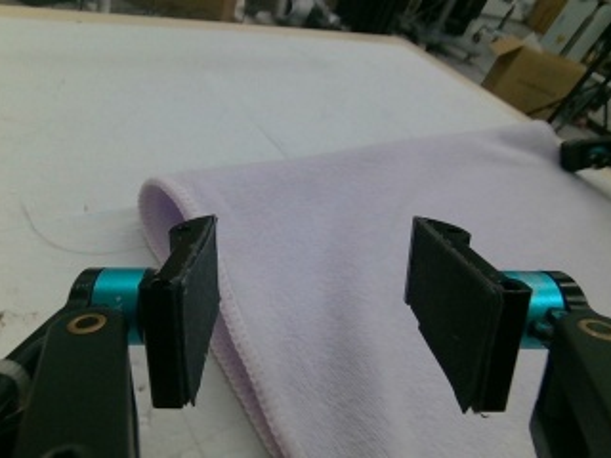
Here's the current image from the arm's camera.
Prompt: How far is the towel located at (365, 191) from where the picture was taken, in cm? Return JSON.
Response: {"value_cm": 23.1}

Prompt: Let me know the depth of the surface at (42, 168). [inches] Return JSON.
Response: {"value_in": 7.1}

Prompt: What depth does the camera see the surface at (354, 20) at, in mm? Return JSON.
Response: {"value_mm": 2664}

